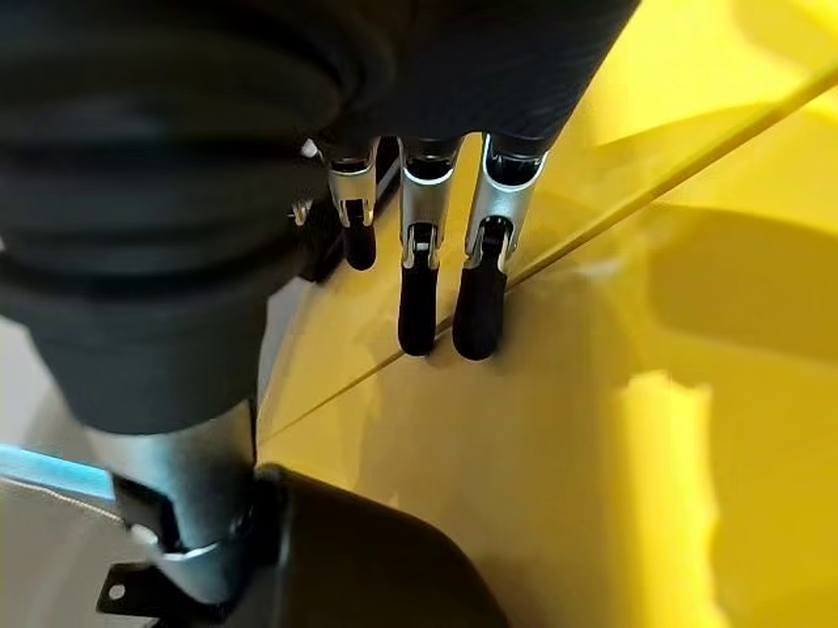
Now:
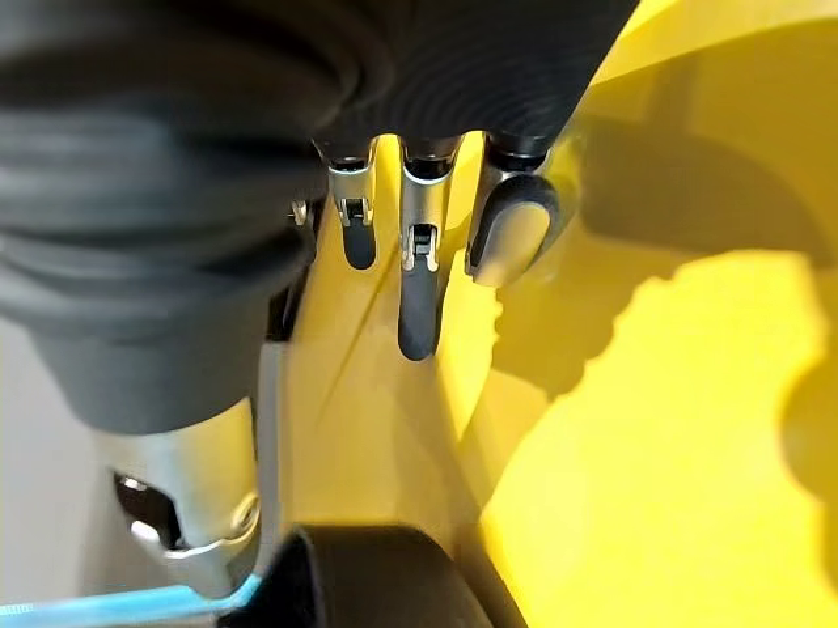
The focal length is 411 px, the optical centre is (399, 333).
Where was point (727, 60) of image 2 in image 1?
out of view
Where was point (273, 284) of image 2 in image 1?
on the gripper
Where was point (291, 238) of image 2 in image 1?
on the gripper
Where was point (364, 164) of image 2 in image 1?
on the gripper
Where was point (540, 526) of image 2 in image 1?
out of view
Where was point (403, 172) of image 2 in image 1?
on the gripper
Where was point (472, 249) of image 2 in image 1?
on the gripper
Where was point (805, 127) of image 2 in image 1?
out of view
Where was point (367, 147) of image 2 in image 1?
on the gripper
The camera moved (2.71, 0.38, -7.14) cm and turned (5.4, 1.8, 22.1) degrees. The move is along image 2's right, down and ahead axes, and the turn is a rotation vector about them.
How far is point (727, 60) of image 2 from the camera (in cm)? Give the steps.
Match in image 1: out of view, so can't triangulate
Estimated depth ≈ 9.0 cm
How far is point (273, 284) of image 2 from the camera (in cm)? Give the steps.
Match in image 1: it moves with the camera, so can't triangulate
Estimated depth ≈ 6.3 cm
